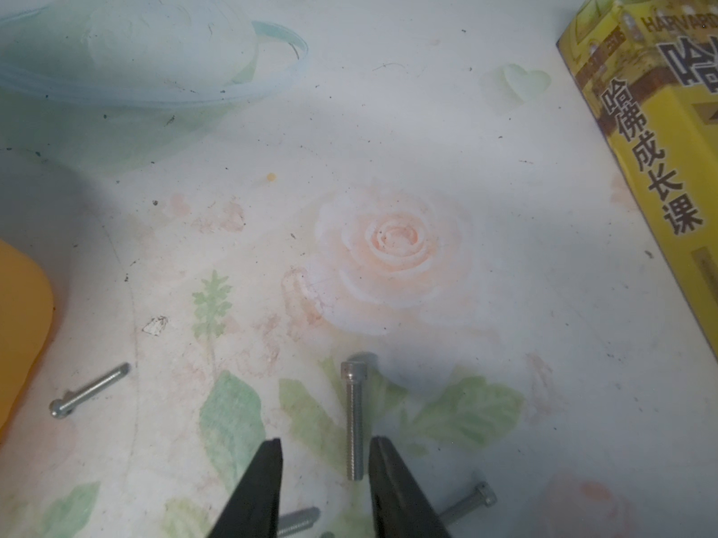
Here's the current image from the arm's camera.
Relative to the gripper's fingertips, the box at (652, 57) is positioned nineteen centimetres right, twelve centimetres up and fifteen centimetres forward.
The screw at (63, 406) is located thirteen centimetres from the end effector's fingertips.
